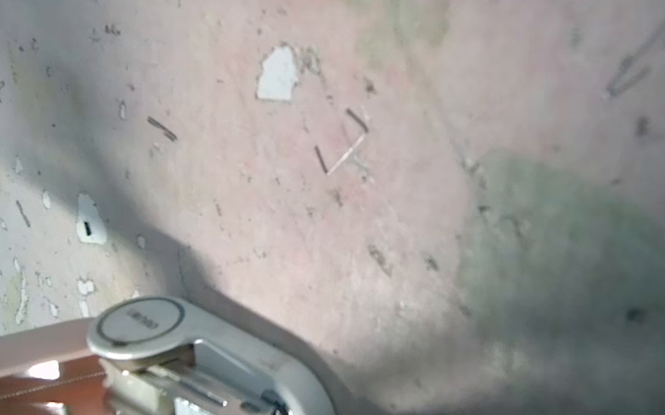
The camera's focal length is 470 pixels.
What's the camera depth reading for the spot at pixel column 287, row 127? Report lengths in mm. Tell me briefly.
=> Maybe 94 mm.
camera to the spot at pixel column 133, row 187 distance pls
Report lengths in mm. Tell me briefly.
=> 135 mm or so.
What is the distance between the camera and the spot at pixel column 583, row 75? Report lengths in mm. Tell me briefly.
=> That's 61 mm.
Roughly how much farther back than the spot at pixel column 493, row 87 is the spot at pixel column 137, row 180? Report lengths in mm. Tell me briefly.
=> Close to 65 mm.
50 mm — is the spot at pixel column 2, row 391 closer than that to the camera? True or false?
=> false
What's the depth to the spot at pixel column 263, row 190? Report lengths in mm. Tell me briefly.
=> About 103 mm from the camera.
